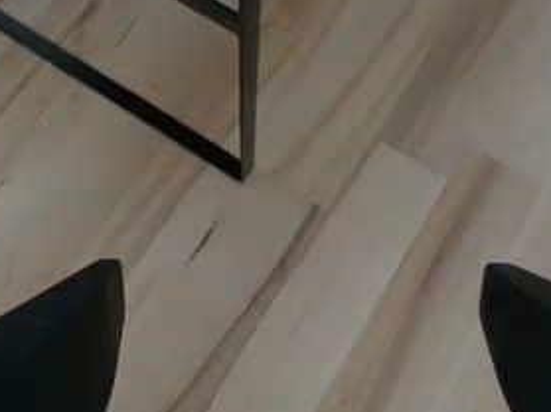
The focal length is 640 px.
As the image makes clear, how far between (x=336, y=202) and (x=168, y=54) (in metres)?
0.13

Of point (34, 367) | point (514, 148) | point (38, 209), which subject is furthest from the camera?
point (514, 148)

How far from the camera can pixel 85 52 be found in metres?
0.36

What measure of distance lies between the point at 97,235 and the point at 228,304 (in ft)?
0.25

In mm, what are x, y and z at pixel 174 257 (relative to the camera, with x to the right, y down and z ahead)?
(-52, 26, 328)

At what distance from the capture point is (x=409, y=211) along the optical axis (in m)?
0.34

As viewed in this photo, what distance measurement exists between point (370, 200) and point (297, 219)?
0.134 feet

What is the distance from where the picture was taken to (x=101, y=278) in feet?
0.32

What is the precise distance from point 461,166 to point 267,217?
0.362 feet

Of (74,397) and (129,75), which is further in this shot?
(129,75)

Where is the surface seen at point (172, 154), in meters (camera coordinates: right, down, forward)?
(-0.056, -0.028, 0.346)

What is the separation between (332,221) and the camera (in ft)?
1.11

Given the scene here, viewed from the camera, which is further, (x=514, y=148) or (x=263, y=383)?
(x=514, y=148)

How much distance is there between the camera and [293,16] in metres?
0.38

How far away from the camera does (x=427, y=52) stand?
1.227 feet

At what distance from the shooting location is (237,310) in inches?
12.65

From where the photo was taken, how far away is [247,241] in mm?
333

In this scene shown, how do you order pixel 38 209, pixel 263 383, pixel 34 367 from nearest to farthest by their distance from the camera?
pixel 34 367 → pixel 263 383 → pixel 38 209

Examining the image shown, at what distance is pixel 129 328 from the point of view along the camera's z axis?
0.32 m

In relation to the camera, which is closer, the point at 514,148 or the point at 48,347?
the point at 48,347

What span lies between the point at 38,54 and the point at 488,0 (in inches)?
10.61

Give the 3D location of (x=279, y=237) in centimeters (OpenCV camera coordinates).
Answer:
(0.2, 1.6, 33.4)
